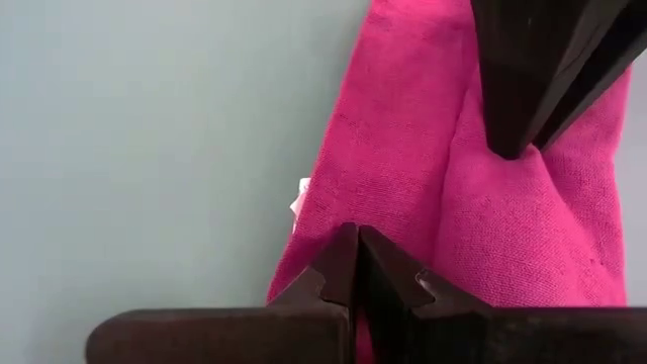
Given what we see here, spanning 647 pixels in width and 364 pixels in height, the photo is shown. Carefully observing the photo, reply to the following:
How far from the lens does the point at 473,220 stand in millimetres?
98

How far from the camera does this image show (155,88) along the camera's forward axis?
0.400 feet

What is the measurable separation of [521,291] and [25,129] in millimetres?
165

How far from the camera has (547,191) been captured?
9.9cm

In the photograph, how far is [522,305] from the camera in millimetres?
88

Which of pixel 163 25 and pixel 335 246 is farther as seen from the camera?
pixel 163 25

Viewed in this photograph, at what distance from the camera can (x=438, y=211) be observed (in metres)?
0.109

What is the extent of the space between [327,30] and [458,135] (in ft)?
0.240

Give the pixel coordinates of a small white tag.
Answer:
(301, 194)

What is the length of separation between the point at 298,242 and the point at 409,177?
0.141ft

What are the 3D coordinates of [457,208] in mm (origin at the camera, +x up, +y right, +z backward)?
(-7, 41, -103)

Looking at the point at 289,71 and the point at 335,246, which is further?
the point at 289,71

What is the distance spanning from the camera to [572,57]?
8.3cm

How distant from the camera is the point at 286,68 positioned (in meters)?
0.134

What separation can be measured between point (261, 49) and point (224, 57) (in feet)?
0.050

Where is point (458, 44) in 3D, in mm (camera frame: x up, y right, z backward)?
(54, 51, -126)

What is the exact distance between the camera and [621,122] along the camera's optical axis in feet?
0.371
